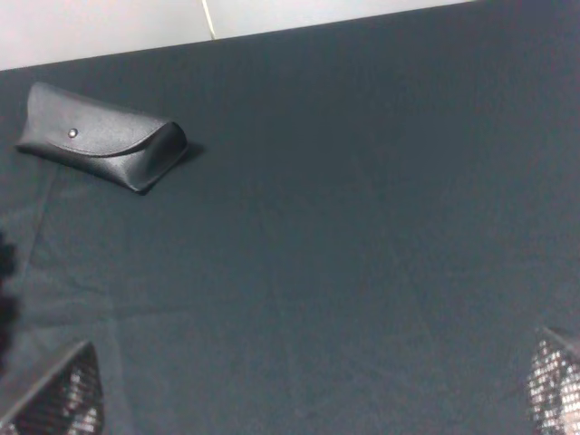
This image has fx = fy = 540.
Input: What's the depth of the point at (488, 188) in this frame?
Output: 448 millimetres
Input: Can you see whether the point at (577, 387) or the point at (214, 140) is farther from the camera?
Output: the point at (214, 140)
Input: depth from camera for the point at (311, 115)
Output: 537 millimetres
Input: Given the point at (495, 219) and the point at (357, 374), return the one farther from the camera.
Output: the point at (495, 219)
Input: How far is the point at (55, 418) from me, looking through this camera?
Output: 94 millimetres
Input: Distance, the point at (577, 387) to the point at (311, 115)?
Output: 457 millimetres
